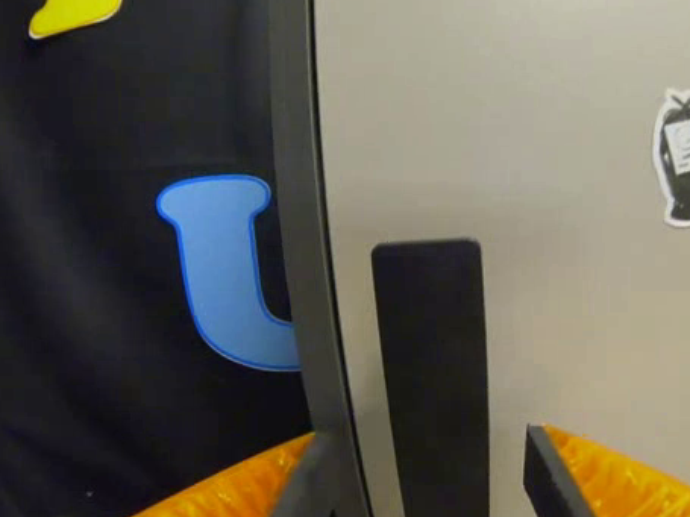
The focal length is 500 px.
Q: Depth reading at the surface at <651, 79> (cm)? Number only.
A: 13.4
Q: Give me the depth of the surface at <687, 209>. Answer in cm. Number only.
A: 14.1
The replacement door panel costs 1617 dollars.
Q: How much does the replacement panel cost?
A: The replacement door panel costs 1617 dollars.
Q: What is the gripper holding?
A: The gripper doesn't appear to be holding anything.
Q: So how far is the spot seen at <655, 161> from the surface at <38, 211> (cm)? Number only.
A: 71.8
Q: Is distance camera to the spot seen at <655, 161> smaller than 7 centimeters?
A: nope
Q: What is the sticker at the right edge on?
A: It is on the pale, flat panel.
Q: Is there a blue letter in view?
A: Yes, there is.
